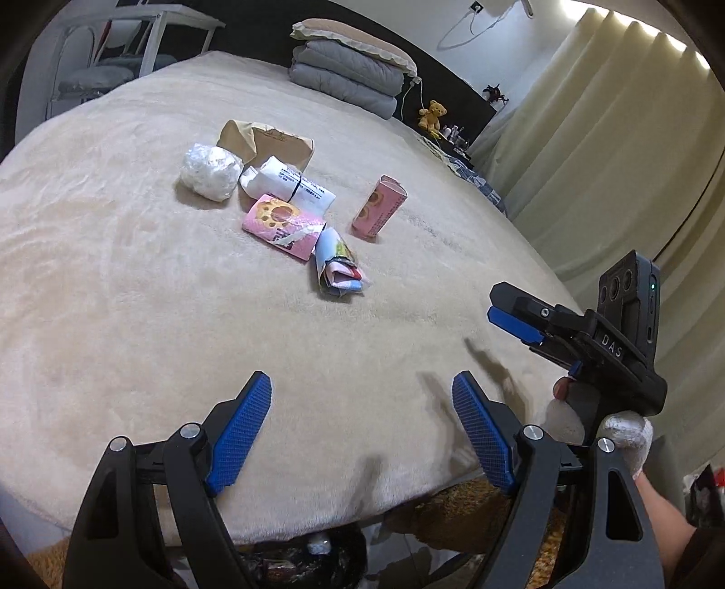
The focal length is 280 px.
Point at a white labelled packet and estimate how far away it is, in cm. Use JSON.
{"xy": [290, 186], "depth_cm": 21.9}
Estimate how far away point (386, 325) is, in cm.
22.5
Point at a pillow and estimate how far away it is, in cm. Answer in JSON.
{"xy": [349, 73], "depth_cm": 104.5}
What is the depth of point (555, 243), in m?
1.250
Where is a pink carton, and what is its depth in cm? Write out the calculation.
Pixel: (379, 206)
Edges: (366, 201), (389, 219)
Apparent size = sqrt((389 - 366)**2 + (219 - 201)**2) = 29 px
Physical size ~ 2.9 cm
Distance from the camera = focal length * physical size / apparent size = 280 * 2.9 / 29 = 28.0 cm
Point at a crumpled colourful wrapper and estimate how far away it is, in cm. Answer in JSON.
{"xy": [338, 265], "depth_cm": 19.2}
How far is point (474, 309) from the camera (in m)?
0.315
